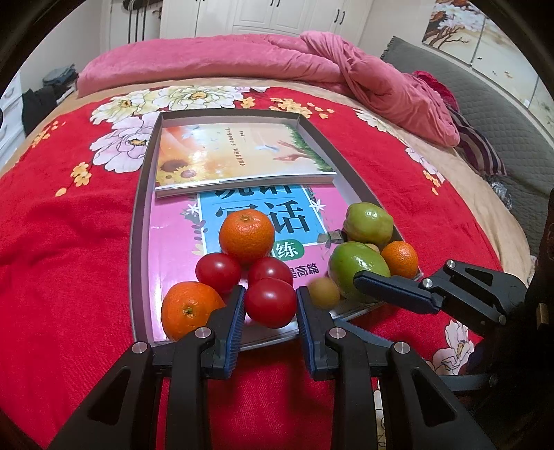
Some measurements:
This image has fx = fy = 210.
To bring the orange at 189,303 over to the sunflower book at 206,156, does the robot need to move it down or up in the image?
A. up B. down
A
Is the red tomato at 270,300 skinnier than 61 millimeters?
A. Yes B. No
A
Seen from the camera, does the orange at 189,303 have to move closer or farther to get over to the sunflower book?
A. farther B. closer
A
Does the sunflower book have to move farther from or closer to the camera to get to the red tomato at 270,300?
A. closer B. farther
A
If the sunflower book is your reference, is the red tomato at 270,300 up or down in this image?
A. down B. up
A
